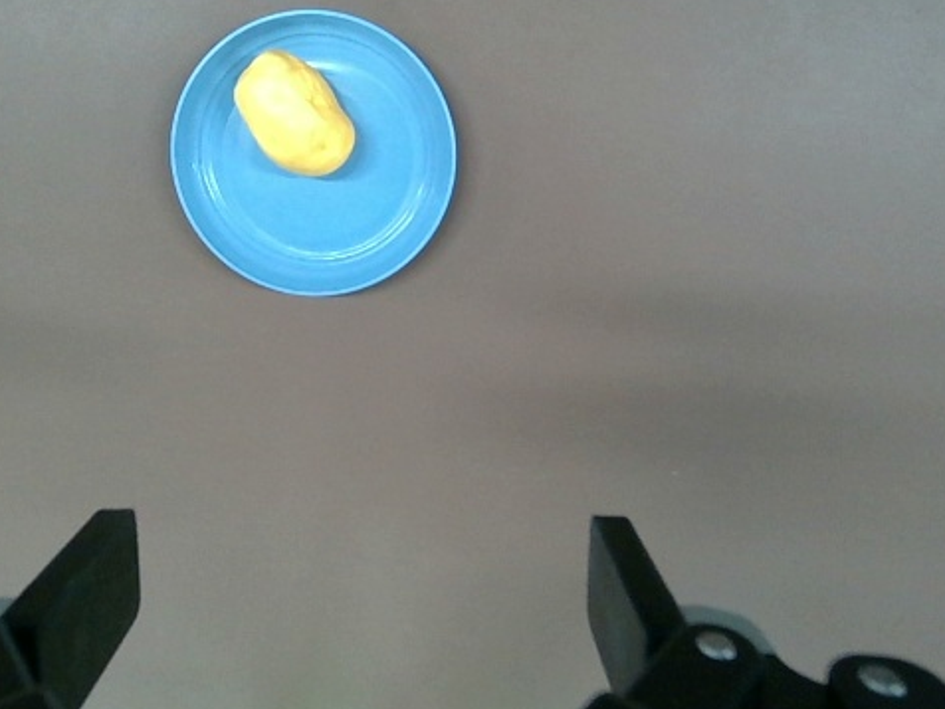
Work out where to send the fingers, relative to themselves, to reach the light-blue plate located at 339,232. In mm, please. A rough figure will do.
45 mm to the left, then 26 mm up, then 403 mm forward
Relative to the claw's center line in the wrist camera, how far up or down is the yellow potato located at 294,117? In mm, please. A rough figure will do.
107 mm up
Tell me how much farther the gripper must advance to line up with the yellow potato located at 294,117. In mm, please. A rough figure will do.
Around 356 mm
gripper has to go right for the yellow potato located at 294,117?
No
